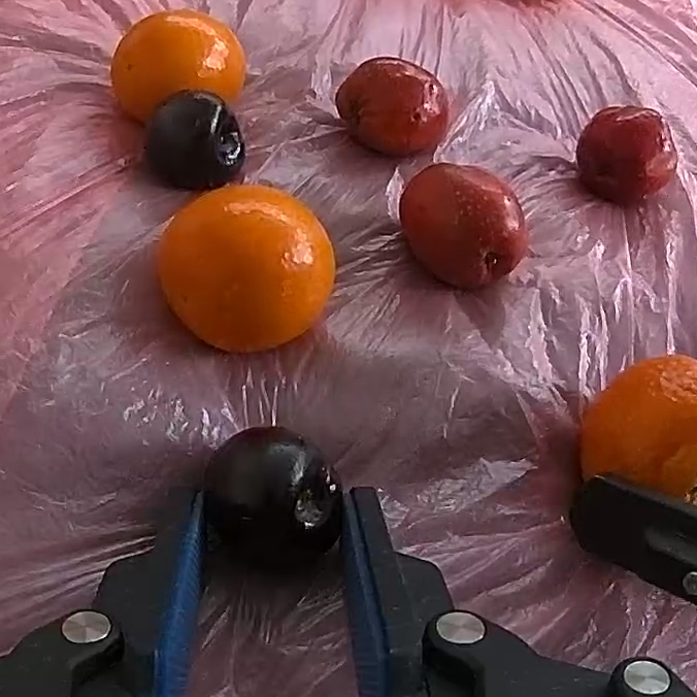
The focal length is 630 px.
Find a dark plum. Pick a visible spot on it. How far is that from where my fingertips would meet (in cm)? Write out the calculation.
Where the fingertips would meet: pixel (264, 509), depth ≈ 13.1 cm
Dark plum: pixel (275, 507), depth ≈ 10.6 cm
Ahead = object depth − fingertip depth = 10.6 − 13.1 = -2.5 cm
Right of the fingertips ≈ 0.2 cm
Down from the fingertips ≈ -0.7 cm
Total distance = √(ahead² + right² + down²) = √((-2.5)² + 0.2² + (-0.7)²) = 2.6 cm
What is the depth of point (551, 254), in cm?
16.3
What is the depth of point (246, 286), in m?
0.127
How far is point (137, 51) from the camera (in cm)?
16.4
